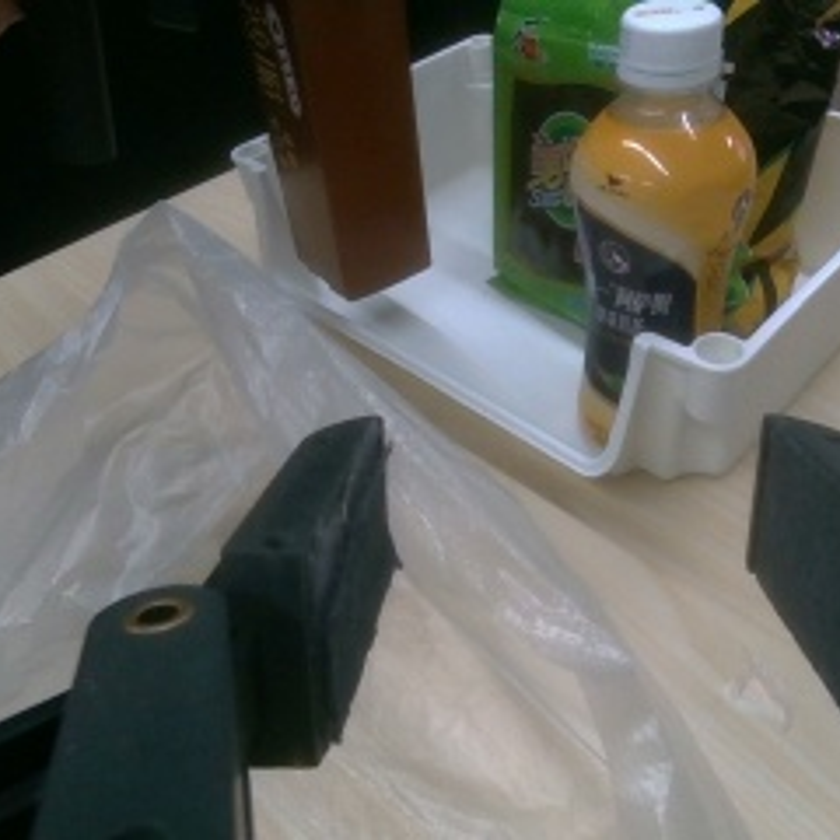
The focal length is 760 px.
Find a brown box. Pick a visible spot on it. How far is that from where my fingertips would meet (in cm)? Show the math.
Where the fingertips would meet: at (562, 465), depth ≈ 11.2 cm
Brown box: at (330, 54), depth ≈ 28.5 cm
Ahead = object depth − fingertip depth = 28.5 − 11.2 = 17.3 cm
Right of the fingertips ≈ -7.3 cm
Down from the fingertips ≈ -14.4 cm
Total distance = √(ahead² + right² + down²) = √(17.3² + (-7.3)² + (-14.4)²) = 23.7 cm
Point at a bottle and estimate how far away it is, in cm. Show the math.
Location: (666, 155)
Edge pixels: (579, 222), (747, 222)
Size in pixels = 747 − 579 = 168 px
Actual size ≈ 5.4 cm
Depth = focal length × actual size / size in pixels = 760 × 5.4 / 168 = 24.4 cm
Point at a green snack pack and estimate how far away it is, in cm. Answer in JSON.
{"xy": [533, 180], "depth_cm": 36.4}
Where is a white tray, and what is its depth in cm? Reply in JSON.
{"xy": [484, 348], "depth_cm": 38.4}
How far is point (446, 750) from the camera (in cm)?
24.1
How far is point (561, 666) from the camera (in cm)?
26.0
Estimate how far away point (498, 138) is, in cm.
36.5
